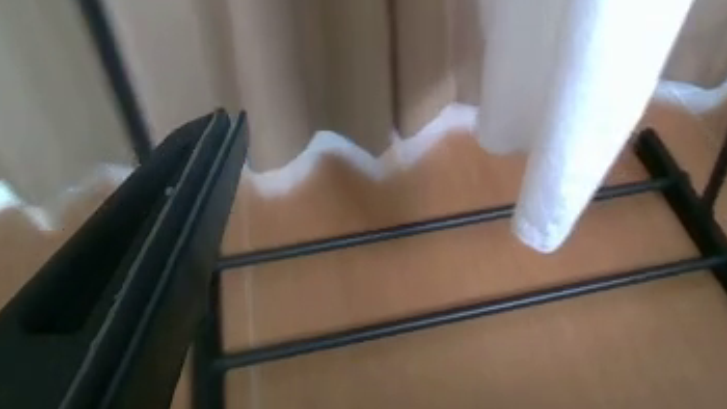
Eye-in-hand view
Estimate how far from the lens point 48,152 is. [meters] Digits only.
1.157
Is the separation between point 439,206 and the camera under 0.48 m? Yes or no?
No.
